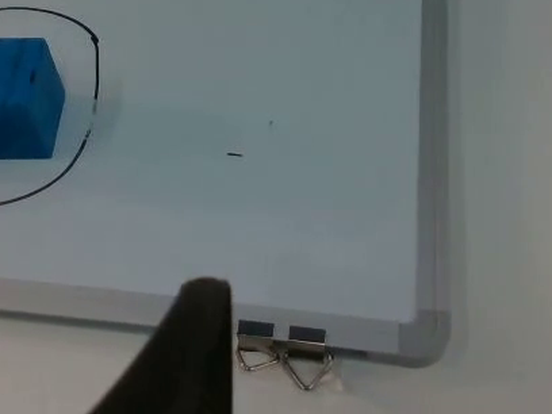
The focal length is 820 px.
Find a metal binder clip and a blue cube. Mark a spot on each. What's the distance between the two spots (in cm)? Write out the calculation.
Metal binder clip: at (255, 334), depth ≈ 39.2 cm
Blue cube: at (2, 98), depth ≈ 43.2 cm
Gap across the image ≈ 17.4 cm
Depth gap = 43.2 - 39.2 = 4.0 cm
Straight-line distance = sqrt(gap across the image^2 + depth gap^2) = sqrt(17.4^2 + 4.0^2) = 17.9 cm
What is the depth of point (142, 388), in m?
0.085
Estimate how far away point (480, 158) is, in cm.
46.5
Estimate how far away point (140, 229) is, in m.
0.437
